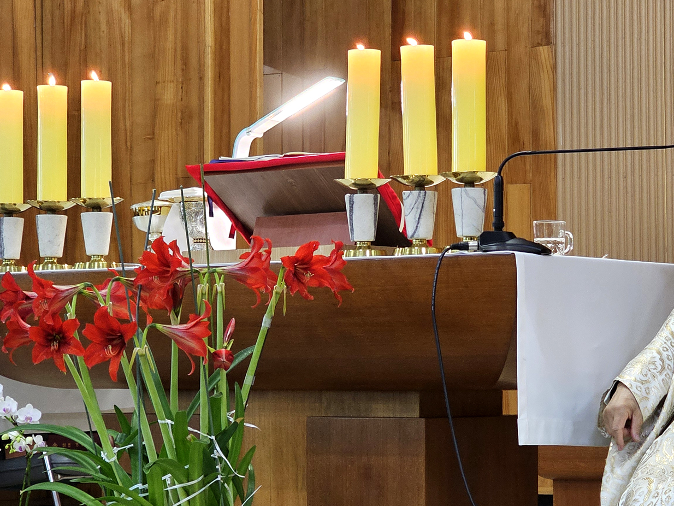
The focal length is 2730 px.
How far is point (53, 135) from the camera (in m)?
6.085
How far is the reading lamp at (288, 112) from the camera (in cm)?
590.8
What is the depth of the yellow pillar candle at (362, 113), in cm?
519.3
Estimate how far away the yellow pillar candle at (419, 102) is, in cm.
513.5
